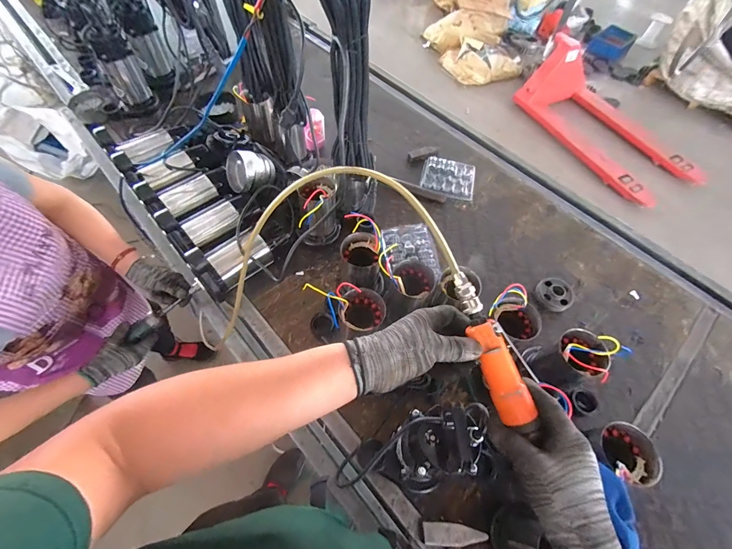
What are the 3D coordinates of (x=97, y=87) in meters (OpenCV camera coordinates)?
(-0.957, -0.665, 1.181)

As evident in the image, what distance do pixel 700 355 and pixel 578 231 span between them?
42.3 centimetres

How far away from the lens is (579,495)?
30.5 cm

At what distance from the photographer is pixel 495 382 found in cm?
38.1

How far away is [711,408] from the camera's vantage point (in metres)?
0.76

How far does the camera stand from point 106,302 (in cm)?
84.8

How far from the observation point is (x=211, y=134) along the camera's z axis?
3.282 ft

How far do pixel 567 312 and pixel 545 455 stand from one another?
647 mm

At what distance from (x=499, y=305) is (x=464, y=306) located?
1.091 feet

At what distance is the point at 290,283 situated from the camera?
0.86 m

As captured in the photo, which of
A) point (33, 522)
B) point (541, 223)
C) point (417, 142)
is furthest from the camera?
point (417, 142)

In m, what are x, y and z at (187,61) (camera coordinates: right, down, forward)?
(-0.592, -0.707, 1.101)

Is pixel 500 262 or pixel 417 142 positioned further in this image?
pixel 417 142

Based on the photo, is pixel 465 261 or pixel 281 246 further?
pixel 465 261

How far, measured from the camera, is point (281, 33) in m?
0.56

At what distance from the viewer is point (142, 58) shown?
3.495 feet

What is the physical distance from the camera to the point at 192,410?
30.2 cm

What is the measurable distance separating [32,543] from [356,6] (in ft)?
1.77

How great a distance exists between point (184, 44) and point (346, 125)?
2.948ft

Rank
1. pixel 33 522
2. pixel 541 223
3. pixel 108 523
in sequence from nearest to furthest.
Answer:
pixel 33 522 < pixel 108 523 < pixel 541 223

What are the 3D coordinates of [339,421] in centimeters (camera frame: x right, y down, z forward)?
(-5.6, 30.5, 68.9)

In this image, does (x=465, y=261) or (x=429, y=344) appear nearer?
(x=429, y=344)

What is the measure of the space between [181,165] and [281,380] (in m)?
0.84
